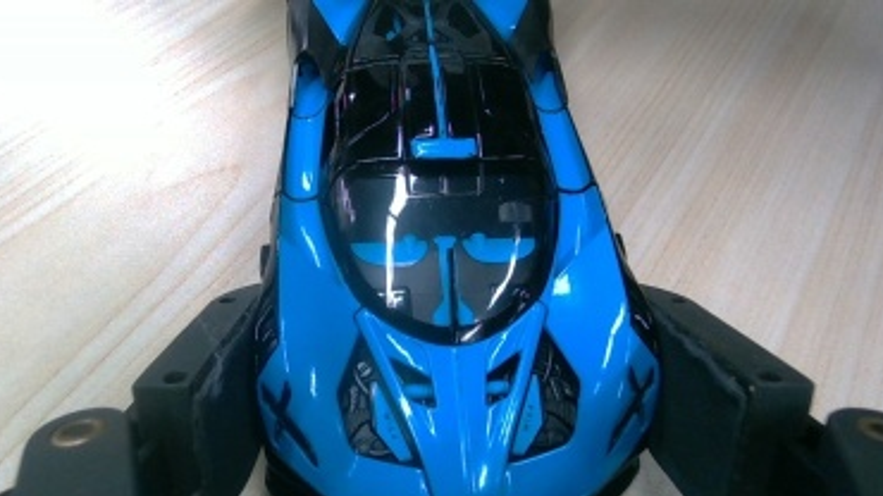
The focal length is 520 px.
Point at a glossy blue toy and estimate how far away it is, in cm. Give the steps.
Pixel: (457, 366)
Edges: (266, 283), (633, 283)
Size in pixels = 633 - 266 = 367 px
Physical size ≈ 5.7 cm
Distance from the camera = focal length · physical size / size in pixels = 520 · 5.7 / 367 = 8.1 cm
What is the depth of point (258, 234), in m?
0.125
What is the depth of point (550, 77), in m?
0.104
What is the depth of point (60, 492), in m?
0.051
